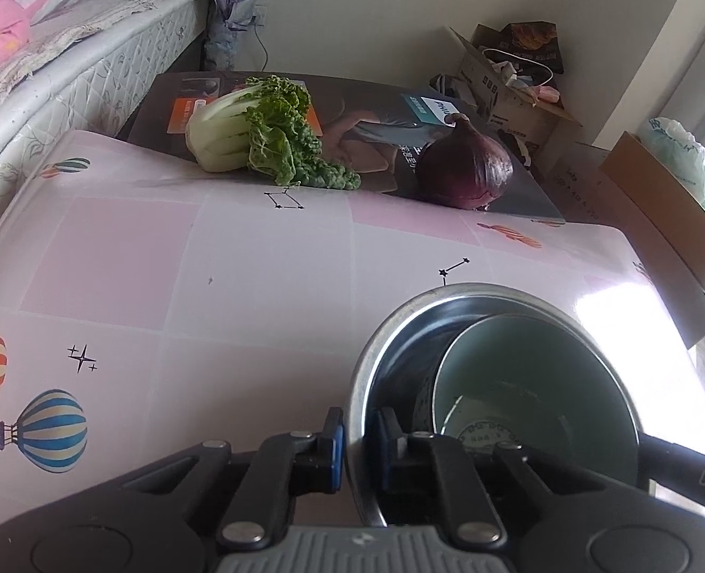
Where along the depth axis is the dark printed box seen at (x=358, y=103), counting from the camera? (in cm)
55 cm
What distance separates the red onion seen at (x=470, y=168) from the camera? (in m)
0.37 m
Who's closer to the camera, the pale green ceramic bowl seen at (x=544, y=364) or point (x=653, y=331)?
The pale green ceramic bowl seen at (x=544, y=364)
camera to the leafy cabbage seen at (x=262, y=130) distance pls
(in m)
0.31 m
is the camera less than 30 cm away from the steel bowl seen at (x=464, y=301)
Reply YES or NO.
YES
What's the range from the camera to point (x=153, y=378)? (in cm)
18 cm
